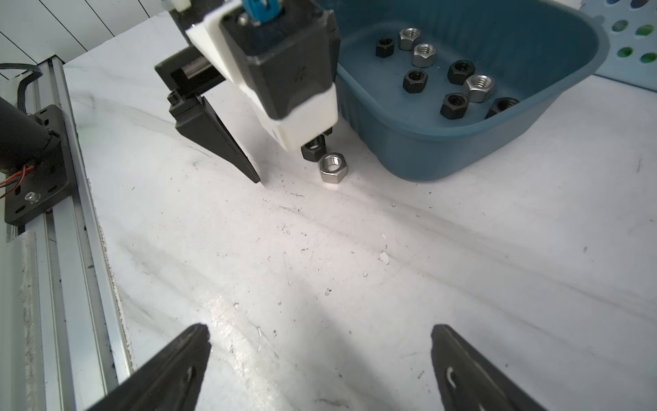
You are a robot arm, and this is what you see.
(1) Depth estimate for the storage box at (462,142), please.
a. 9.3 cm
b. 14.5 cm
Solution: b
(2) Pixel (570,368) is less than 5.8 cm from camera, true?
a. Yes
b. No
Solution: b
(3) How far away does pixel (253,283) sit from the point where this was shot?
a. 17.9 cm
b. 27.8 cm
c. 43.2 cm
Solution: a
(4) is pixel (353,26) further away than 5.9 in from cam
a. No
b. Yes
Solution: b
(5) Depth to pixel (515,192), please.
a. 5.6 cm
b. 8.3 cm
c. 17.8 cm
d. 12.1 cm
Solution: c
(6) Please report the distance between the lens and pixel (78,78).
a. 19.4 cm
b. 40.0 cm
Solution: b
